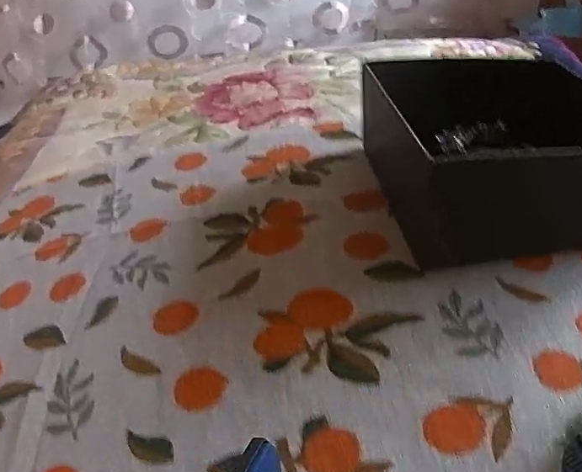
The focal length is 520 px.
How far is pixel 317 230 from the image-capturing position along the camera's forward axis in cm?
25.4

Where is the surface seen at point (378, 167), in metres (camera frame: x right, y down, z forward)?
(0.046, -0.038, 0.276)

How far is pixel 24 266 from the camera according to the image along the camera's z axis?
26.6 cm

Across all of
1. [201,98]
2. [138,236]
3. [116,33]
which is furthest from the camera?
[116,33]

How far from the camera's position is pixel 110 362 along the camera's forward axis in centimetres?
20.2

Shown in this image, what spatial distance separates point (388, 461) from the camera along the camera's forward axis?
0.15 meters

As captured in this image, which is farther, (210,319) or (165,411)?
(210,319)

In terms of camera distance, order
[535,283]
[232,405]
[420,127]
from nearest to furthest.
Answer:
1. [232,405]
2. [535,283]
3. [420,127]

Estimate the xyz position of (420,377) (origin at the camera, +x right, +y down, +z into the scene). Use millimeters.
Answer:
(46, 51, 177)

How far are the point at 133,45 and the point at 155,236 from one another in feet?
6.36

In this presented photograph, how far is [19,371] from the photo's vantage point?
204 millimetres

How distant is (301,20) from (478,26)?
75.5 cm

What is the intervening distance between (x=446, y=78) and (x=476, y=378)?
0.630ft

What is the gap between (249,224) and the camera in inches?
10.44

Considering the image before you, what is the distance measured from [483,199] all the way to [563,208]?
41 mm

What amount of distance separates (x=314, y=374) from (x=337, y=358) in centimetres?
1.1

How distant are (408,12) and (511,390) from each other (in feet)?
6.93

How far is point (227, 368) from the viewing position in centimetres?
19.3

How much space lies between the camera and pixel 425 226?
0.678 ft

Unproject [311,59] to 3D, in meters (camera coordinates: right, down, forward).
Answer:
(0.033, -0.453, 1.280)

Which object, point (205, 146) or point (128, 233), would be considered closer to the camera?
point (128, 233)

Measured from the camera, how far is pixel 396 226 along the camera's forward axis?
25.0 cm

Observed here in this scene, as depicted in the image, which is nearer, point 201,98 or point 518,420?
point 518,420
